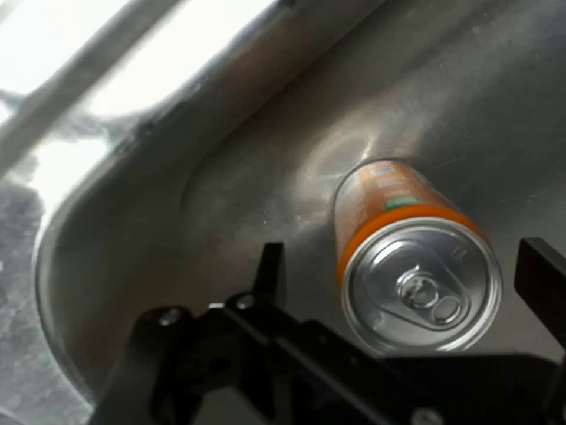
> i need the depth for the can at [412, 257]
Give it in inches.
It's about 5.7 inches away.
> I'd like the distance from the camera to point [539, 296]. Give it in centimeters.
About 13.8 centimeters.
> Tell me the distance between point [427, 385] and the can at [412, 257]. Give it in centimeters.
Around 6.3 centimeters, point to point.
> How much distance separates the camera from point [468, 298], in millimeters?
It's about 147 millimeters away.
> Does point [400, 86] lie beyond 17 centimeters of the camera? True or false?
true
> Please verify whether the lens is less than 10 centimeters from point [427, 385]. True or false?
true
